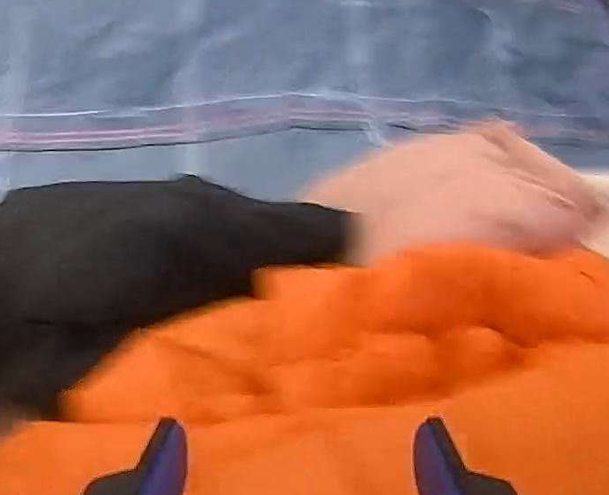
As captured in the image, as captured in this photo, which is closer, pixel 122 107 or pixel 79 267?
pixel 79 267

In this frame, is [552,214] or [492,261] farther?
[552,214]

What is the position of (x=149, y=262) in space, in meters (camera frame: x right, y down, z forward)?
(-0.086, 0.008, 0.295)

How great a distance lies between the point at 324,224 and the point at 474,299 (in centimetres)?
11.5

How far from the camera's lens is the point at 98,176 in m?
0.82

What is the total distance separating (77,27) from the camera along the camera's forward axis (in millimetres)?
863

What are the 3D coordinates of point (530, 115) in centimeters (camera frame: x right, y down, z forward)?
(45.5, -27.2, 102.1)

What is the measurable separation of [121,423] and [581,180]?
34.2 centimetres

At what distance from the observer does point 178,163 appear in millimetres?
860

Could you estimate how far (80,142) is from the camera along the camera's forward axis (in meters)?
0.83

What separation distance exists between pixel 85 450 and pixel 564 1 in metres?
1.30

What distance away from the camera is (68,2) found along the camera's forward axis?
2.831 feet

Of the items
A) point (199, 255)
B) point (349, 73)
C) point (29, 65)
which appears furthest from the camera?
point (349, 73)

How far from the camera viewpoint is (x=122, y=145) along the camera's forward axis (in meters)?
0.85

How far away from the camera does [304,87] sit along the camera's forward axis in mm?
940

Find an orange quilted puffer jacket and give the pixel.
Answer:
(386, 399)

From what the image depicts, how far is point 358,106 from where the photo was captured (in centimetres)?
94.0

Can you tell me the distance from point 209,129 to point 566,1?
0.88 metres
